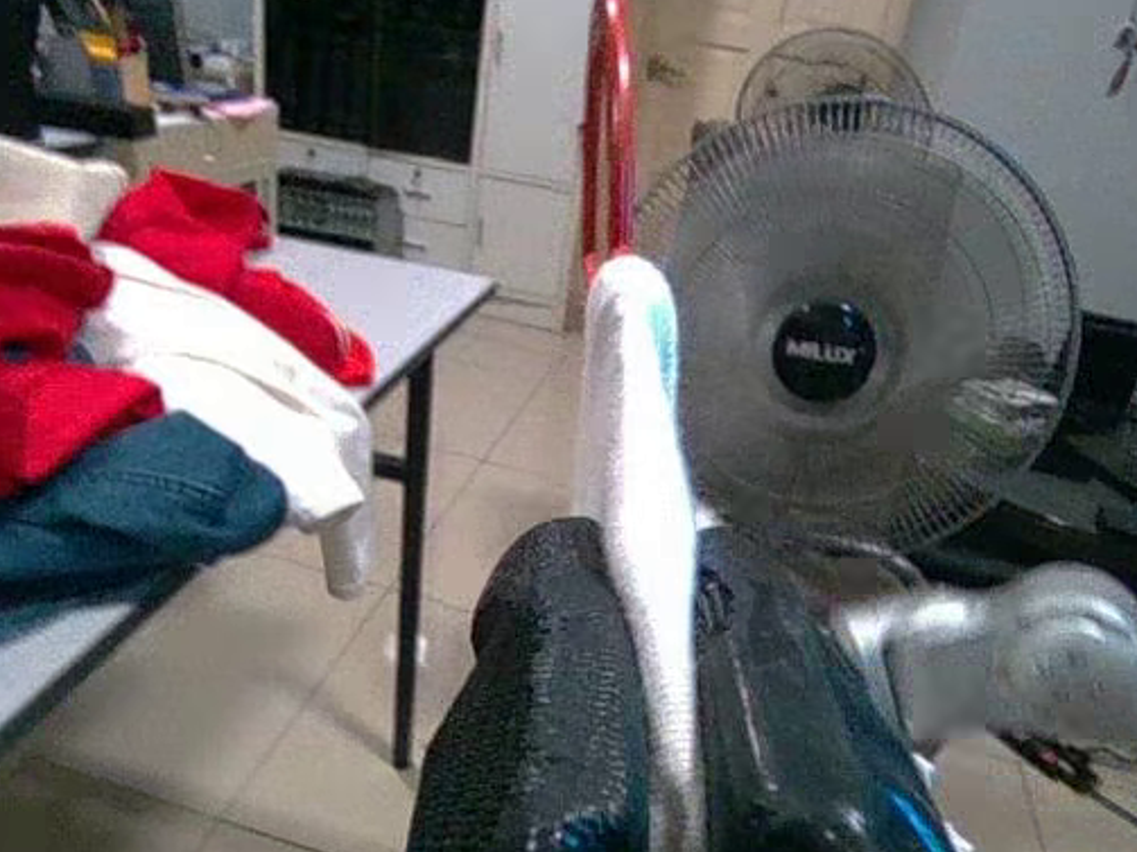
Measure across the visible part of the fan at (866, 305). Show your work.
Physical size ≈ 47.2 cm
Endpoints: (818, 102), (922, 542)
Apparent size = √((922 − 818)² + (542 − 102)²) = 452 px
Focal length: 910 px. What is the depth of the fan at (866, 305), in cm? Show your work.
Depth = focal length × physical size ÷ apparent size = 910 × 47.2 ÷ 452 = 95.0 cm
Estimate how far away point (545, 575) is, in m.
0.078
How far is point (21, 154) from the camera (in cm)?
61.8
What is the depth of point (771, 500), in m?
1.033
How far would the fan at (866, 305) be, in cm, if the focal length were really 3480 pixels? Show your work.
Depth = focal length × physical size ÷ apparent size = 3480 × 47.2 ÷ 452 = 363.4 cm
